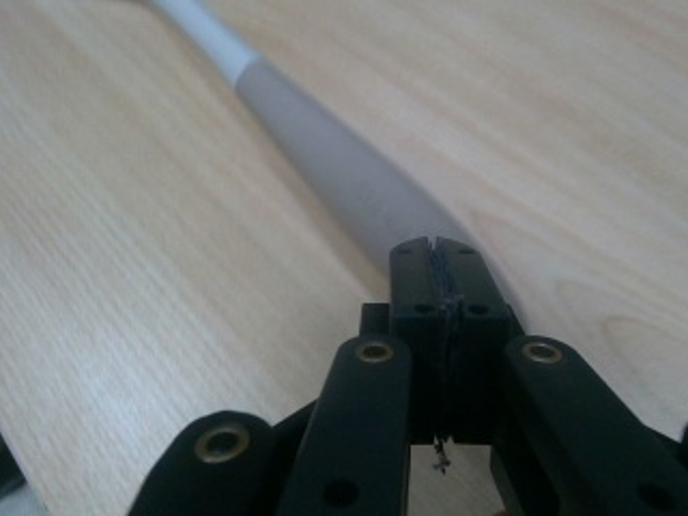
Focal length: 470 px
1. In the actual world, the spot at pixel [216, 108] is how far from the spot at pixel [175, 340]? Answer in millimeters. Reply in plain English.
About 83 millimetres.
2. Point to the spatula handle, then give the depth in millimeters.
[349, 183], 144 millimetres
